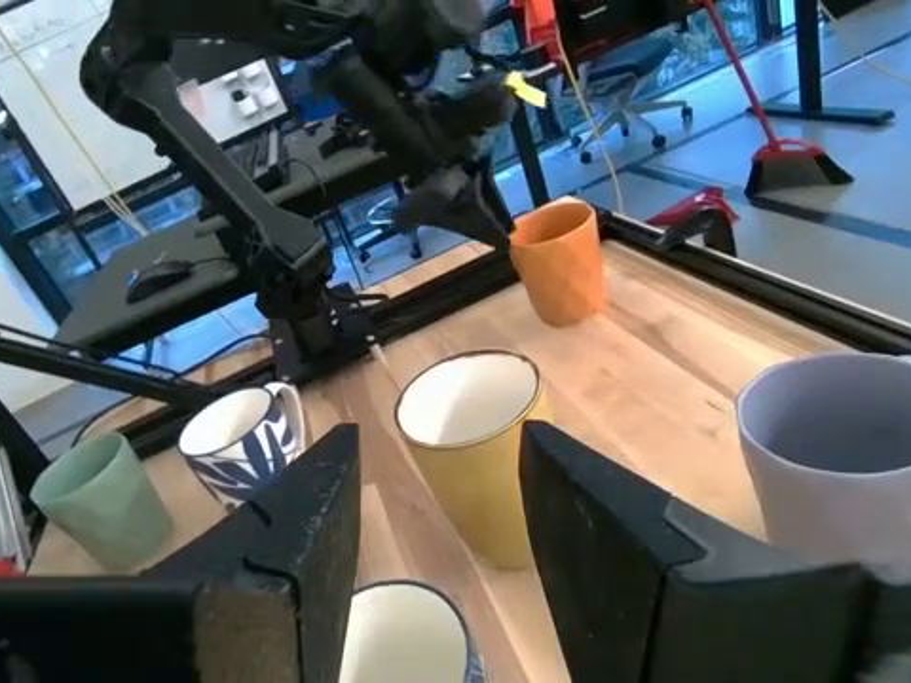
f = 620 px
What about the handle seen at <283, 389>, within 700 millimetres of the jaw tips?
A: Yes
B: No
A: Yes
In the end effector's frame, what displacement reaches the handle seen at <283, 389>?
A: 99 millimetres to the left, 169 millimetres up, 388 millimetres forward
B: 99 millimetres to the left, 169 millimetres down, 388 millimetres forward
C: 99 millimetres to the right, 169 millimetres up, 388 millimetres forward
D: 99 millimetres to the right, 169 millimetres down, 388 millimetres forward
B: 99 millimetres to the left, 169 millimetres down, 388 millimetres forward
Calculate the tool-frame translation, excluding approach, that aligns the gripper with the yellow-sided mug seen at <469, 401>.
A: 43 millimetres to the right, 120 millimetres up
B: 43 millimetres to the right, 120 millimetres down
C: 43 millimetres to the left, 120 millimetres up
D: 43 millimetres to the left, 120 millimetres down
B: 43 millimetres to the right, 120 millimetres down
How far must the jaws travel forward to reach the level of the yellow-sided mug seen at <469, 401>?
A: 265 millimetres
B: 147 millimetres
A: 265 millimetres
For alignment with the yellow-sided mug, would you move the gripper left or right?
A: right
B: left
A: right
